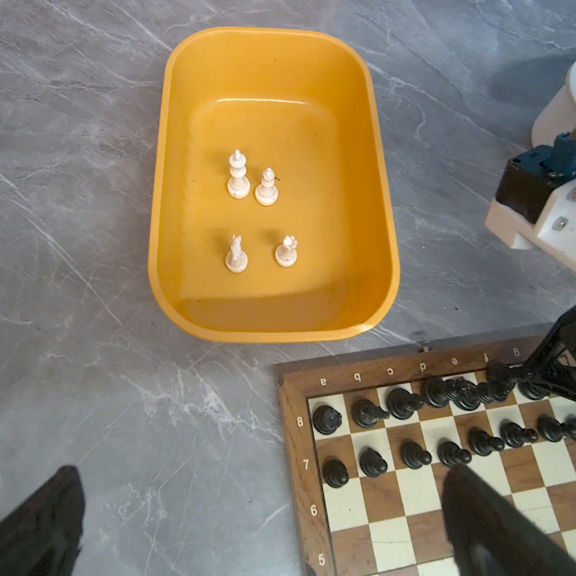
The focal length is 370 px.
Q1. Of the two sideways gaps around the white tub located at (575,80), is the gap to the left border the larger one?
A1. Yes.

Q2. Is the white tub located at (575,80) less or more of a hazard to an arm working on the left side of the view than to one on the right?
A2. Less.

Q3. Suppose a fan blew on the yellow tub located at (161,179) from the side that faces the centre of the picture. Which way would it get pushed, right or left?
A3. Left.

